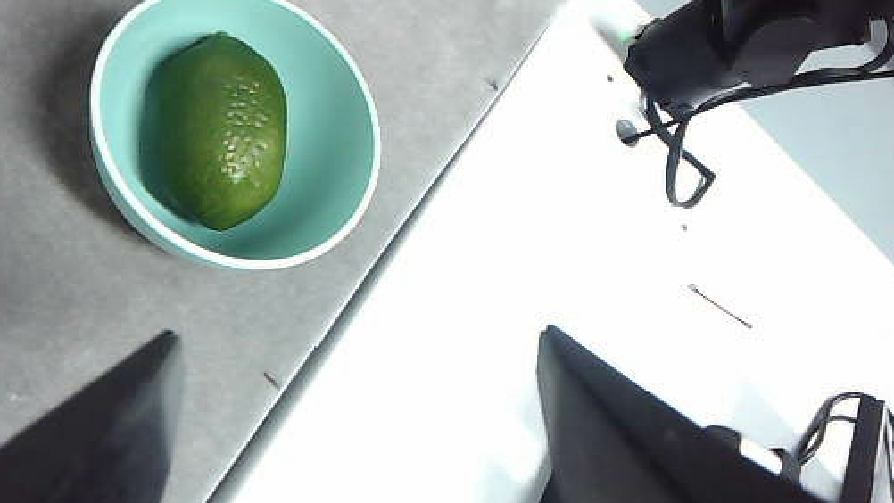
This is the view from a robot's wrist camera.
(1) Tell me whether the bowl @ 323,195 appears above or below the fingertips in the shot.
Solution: Above
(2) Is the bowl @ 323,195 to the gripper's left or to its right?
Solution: Left
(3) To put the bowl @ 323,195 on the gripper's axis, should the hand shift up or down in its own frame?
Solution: Down
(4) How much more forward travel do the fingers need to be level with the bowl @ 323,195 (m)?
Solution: 0.214 m
